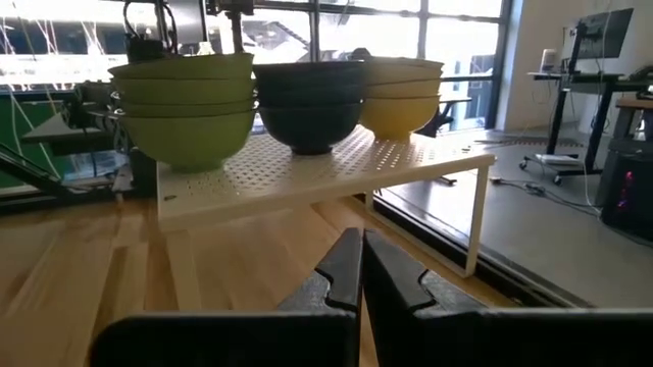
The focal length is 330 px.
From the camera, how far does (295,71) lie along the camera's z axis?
0.290m

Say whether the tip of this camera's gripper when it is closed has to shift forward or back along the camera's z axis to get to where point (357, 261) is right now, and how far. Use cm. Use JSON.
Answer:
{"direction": "back", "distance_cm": 3.0}

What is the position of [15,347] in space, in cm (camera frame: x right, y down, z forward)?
(-29.5, 15.2, 30.6)

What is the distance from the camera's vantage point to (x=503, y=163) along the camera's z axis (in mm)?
4023

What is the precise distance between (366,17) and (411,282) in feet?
15.437

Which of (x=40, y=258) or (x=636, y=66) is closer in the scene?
(x=40, y=258)

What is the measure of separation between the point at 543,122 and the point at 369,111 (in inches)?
227.11

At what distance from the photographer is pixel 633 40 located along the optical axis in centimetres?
286.9

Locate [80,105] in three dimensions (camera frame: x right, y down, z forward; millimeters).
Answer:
(-542, -168, 701)

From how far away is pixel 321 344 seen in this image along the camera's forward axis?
35mm

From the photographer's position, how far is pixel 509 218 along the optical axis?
2.670 meters

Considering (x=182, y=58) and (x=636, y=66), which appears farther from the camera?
(x=636, y=66)

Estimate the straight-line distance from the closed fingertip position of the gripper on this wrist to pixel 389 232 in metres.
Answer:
0.416

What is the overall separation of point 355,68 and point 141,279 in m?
0.353

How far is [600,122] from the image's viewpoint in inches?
127.74

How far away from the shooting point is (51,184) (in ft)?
1.978

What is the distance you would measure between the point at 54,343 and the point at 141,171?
41.7 cm

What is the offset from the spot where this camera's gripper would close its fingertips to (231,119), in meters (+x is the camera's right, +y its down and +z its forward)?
(-0.094, -0.071, 0.162)

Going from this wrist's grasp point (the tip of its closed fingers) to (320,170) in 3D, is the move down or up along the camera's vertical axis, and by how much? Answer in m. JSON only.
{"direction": "up", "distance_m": 0.031}

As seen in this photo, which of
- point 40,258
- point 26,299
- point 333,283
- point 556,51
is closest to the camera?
point 333,283

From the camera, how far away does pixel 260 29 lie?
11.522 feet

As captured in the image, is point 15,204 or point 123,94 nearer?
point 123,94

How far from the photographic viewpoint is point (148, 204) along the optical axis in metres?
0.627

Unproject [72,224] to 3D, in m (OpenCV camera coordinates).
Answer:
(-0.435, 0.068, 0.547)

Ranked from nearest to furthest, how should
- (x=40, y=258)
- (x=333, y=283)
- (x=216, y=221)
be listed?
(x=333, y=283), (x=216, y=221), (x=40, y=258)

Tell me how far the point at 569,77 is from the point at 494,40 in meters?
2.065

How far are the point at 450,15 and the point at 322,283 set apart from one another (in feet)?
17.869
